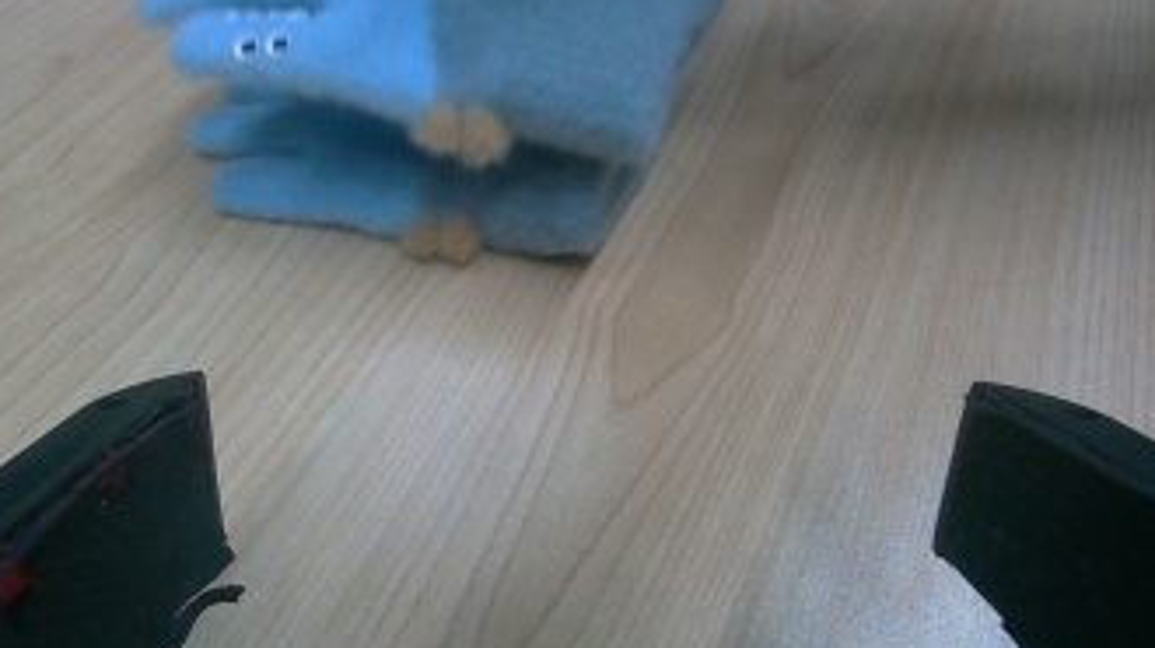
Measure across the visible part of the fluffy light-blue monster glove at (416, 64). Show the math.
True span ≈ 10.6 cm
Endpoints: (180, 64), (684, 64)
Span in pixels = 684 − 180 = 504 px
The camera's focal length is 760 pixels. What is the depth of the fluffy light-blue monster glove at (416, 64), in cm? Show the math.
Distance from the camera = focal length × true span ÷ span in pixels = 760 × 10.6 ÷ 504 = 16.0 cm
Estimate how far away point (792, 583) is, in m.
0.127
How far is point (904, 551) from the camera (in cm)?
12.9
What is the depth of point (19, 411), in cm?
16.2
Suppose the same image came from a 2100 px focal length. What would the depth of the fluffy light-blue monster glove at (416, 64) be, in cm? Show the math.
Distance from the camera = focal length × true span ÷ span in pixels = 2100 × 10.6 ÷ 504 = 44.2 cm
